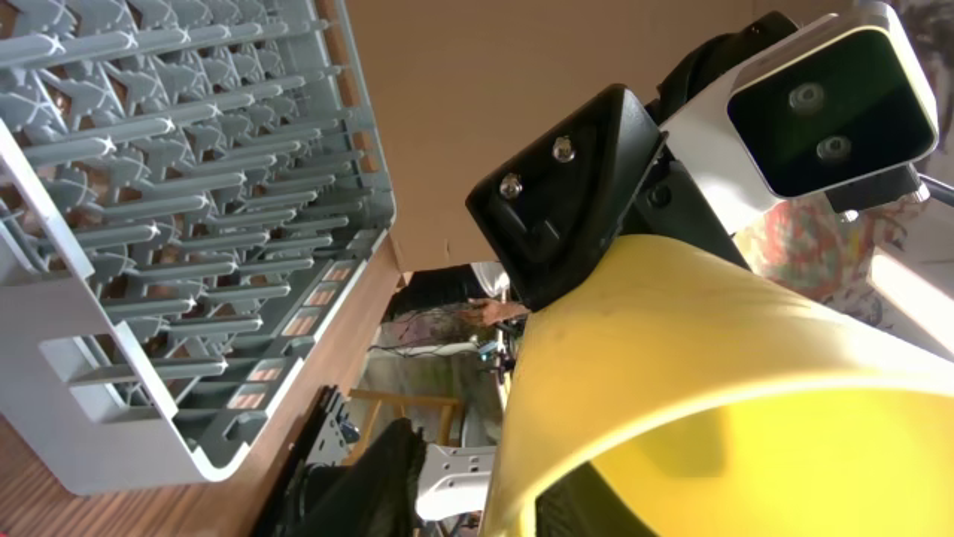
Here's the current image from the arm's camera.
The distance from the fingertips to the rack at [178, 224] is 41.5 cm.
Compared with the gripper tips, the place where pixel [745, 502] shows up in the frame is lower.
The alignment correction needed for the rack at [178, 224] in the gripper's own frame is 25.9 cm to the left and 7.5 cm down.
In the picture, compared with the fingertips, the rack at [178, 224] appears higher.
